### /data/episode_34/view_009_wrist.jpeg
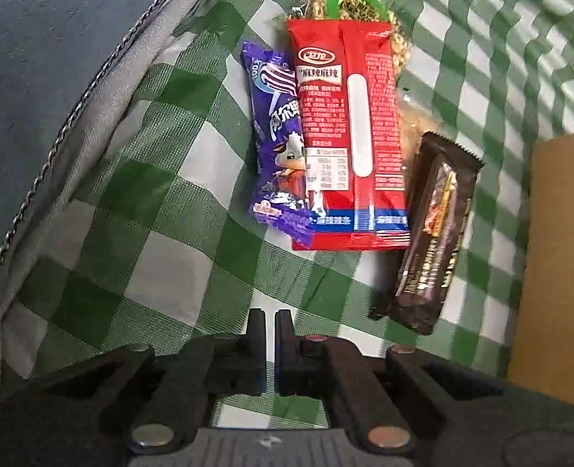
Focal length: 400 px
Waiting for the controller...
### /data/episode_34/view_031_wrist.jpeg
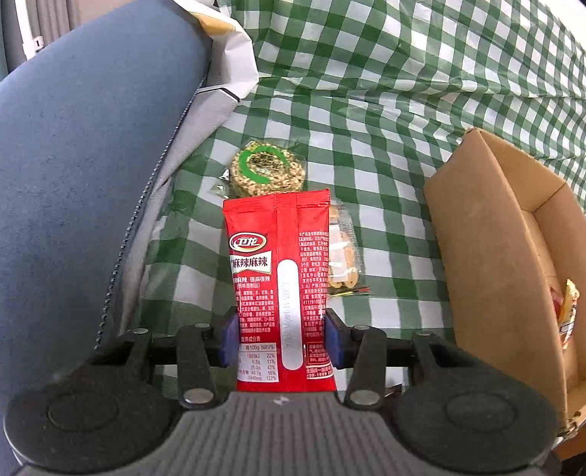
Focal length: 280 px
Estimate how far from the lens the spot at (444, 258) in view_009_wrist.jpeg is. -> In camera coordinates, the spot at (444, 258) in view_009_wrist.jpeg has a depth of 0.234 m.
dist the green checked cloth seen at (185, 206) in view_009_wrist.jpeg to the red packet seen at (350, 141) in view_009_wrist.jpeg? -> The red packet seen at (350, 141) in view_009_wrist.jpeg lies at a distance from the green checked cloth seen at (185, 206) in view_009_wrist.jpeg of about 0.098 m.
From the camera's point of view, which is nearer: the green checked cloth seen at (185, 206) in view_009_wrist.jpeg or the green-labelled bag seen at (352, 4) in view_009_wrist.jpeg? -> Measured from the camera, the closer of the green checked cloth seen at (185, 206) in view_009_wrist.jpeg and the green-labelled bag seen at (352, 4) in view_009_wrist.jpeg is the green checked cloth.
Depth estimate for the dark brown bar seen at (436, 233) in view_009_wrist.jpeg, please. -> Measured from the camera, the dark brown bar seen at (436, 233) in view_009_wrist.jpeg is 0.230 m away.
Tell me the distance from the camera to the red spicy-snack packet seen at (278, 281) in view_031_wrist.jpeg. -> The red spicy-snack packet seen at (278, 281) in view_031_wrist.jpeg has a depth from the camera of 0.138 m.
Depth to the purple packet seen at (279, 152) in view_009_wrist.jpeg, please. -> The depth at the purple packet seen at (279, 152) in view_009_wrist.jpeg is 0.199 m.
